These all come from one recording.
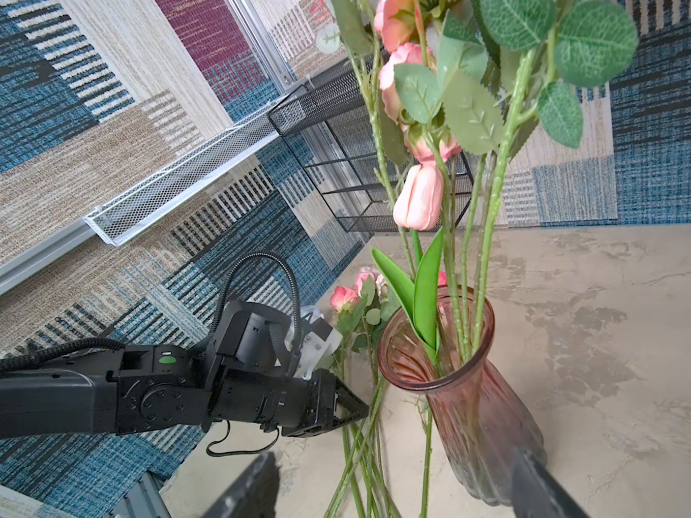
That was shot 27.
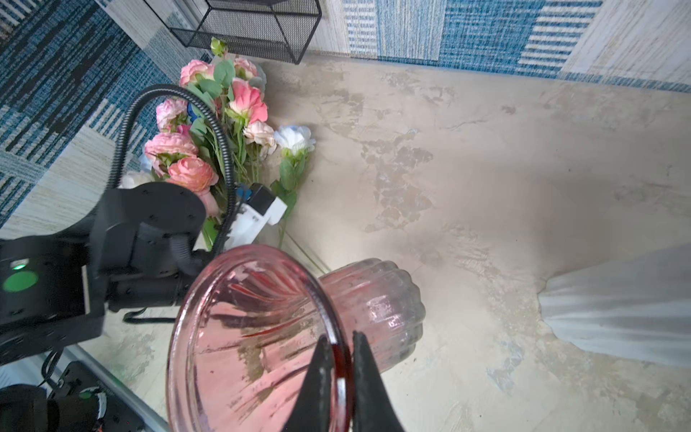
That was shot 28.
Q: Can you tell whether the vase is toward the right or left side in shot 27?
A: right
